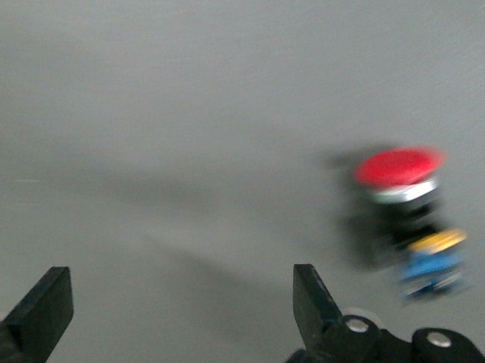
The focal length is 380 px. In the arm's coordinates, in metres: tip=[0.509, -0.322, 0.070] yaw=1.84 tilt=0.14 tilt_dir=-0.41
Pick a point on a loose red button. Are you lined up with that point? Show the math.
Loose red button: at (401, 202)
Where the gripper would land: (202, 220)
Error right in the picture ≈ 0.107 m
Error up in the picture ≈ 0.024 m
Picture right, in the arm's axes = (cos(yaw), sin(yaw)) = (cos(1.84), sin(1.84)) = (-0.266, 0.964)
Picture up, in the arm's axes = (-sin(yaw), cos(yaw)) = (-0.964, -0.266)
Move = error right * picture right + error up * picture up = 0.107 * (-0.266, 0.964) + 0.024 * (-0.964, -0.266) = (-0.052, 0.097) m
Goal = tip + move = (0.509, -0.322) + (-0.052, 0.097) = (0.457, -0.225) m
Length of the move = sqrt((-0.052)^2 + 0.097^2) = 0.110 m
Lined up (within 0.02 m)? 0.110 >= 0.02, so no
